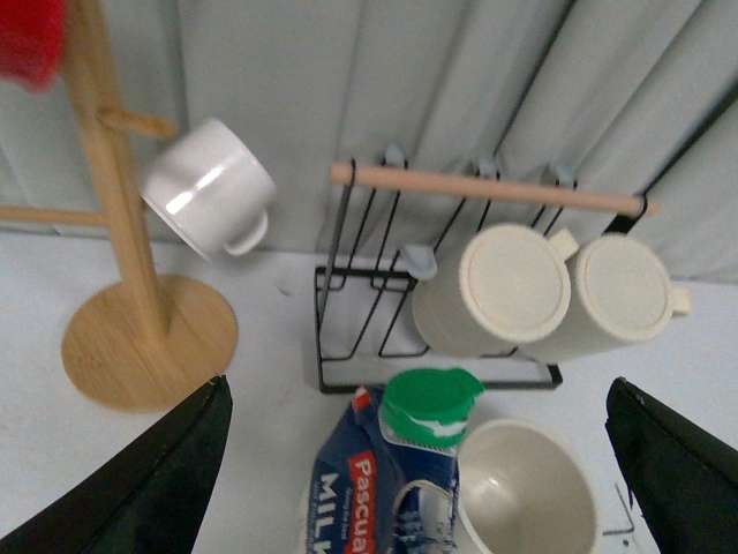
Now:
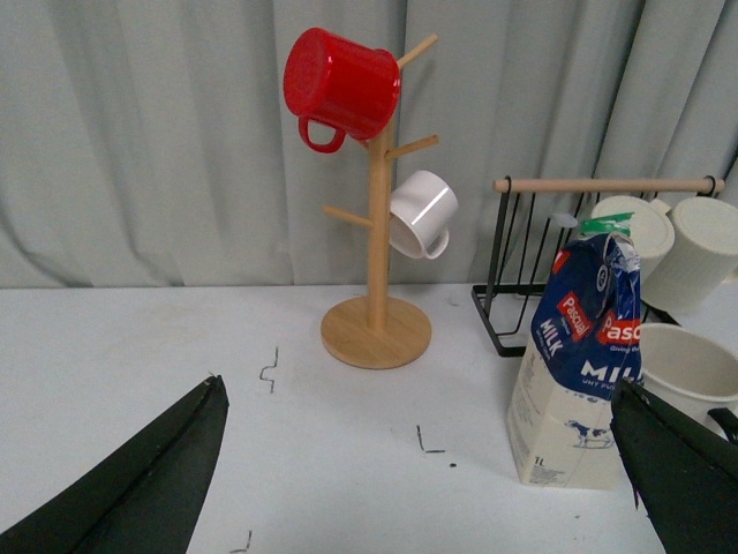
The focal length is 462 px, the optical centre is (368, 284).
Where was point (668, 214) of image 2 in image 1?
[569, 261]
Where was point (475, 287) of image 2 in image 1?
[318, 270]
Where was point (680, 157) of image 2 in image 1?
[615, 146]
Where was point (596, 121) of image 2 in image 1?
[516, 72]
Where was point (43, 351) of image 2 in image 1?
out of view
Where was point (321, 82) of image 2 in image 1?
out of view
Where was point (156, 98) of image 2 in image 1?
out of view
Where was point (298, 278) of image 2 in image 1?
[57, 231]
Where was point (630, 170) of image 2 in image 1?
[545, 152]
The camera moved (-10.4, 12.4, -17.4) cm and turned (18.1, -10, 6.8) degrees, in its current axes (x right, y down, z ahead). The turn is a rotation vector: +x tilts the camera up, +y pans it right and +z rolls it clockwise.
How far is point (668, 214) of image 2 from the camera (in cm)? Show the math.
Match in image 1: (569, 261)
Lens distortion: small
With the camera's turn undone = (569, 261) rotated by (-18.1, 10, -6.8) degrees = (686, 383)
Shift in y = 383 - 214 = 169 px
Pixels from centre = 383 - 284 = 99 px
Depth = (focal length · move down - pixels from centre · move ahead) / shift = (462 · 12.4 - 99 · (-17.4)) / 169 = (5728.8 - (-1722.6)) / 169 = 7451.4 / 169 = 44.1 cm
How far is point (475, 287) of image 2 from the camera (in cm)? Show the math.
Match in image 1: (318, 270)
Lens distortion: small
With the camera's turn undone = (318, 270) rotated by (-18.1, 10, -6.8) degrees = (407, 421)
Shift in y = 421 - 287 = 134 px
Pixels from centre = 421 - 284 = 137 px
Depth = (focal length · move down - pixels from centre · move ahead) / shift = (462 · 12.4 - 137 · (-17.4)) / 134 = (5728.8 - (-2383.8)) / 134 = 8112.6 / 134 = 60.5 cm
